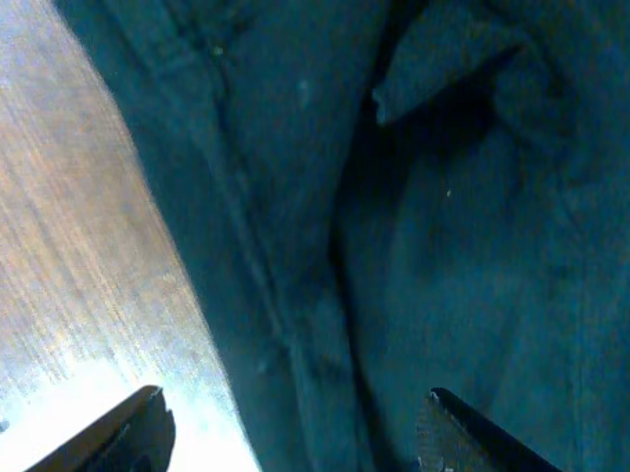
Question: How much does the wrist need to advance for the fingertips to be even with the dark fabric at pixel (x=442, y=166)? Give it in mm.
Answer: 41 mm

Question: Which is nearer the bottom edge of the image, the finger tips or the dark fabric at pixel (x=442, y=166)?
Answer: the finger tips

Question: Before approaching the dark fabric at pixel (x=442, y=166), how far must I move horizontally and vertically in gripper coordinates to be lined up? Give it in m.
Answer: right: 0.038 m; up: 0.042 m

